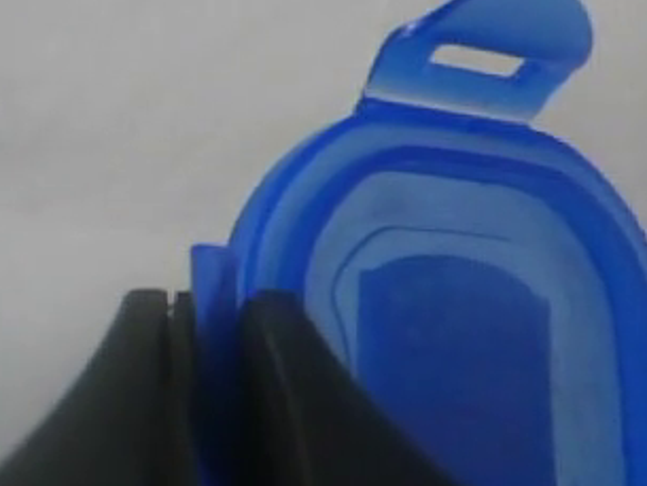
<question>For this image, determine the depth of point (x=293, y=30). (Unit: cm)</question>
<answer>53.2</answer>
<question>Quick one: depth of point (x=185, y=226), in cm?</question>
<answer>51.3</answer>
<question>What's the distance from my viewpoint to point (x=177, y=37), in cm?</question>
<answer>52.4</answer>
<question>What distance is point (x=168, y=124) from the camera at, in cm?</question>
<answer>51.9</answer>
<question>What distance separates point (x=196, y=92) from point (x=177, y=37), in cm?</question>
<answer>3.1</answer>
